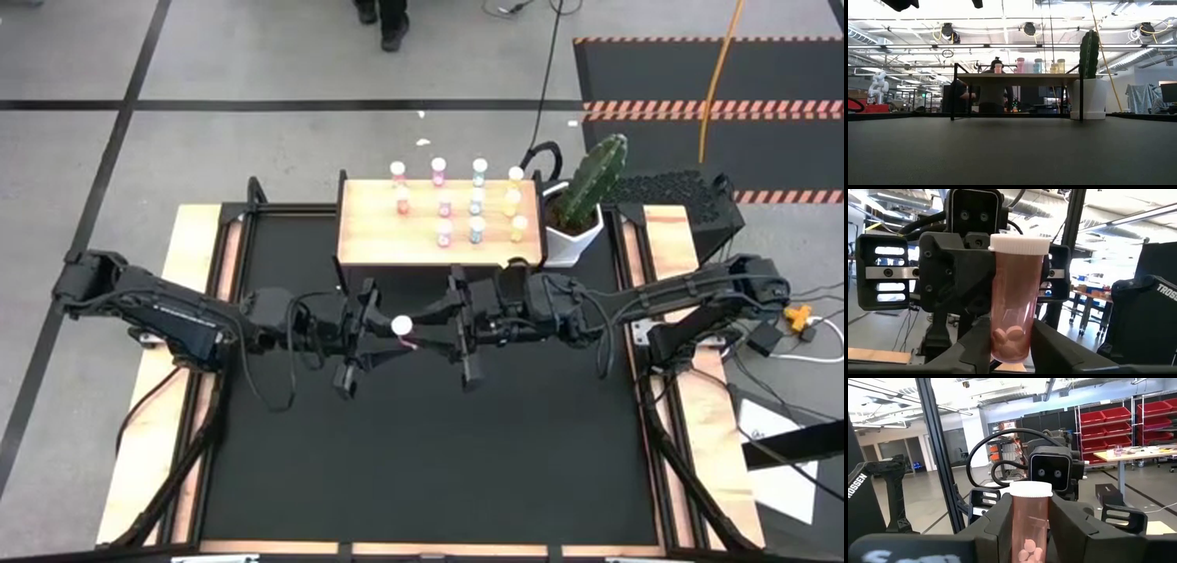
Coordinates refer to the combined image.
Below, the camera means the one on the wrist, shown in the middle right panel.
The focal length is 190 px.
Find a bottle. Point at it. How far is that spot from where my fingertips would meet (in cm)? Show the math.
Where the fingertips would meet: pixel (1008, 329), depth ~ 11.0 cm
Bottle: pixel (1016, 300), depth ~ 8.9 cm
Ahead = object depth - fingertip depth = 8.9 - 11.0 = -2.1 cm
Right of the fingertips ~ 0.2 cm
Down from the fingertips ~ -1.7 cm
Straight-line distance = sqrt(ahead**2 + right**2 + down**2) = sqrt((-2.1)**2 + 0.2**2 + (-1.7)**2) = 2.7 cm
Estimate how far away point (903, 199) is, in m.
4.446
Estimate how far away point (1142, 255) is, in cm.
189.7
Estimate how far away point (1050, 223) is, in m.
4.343
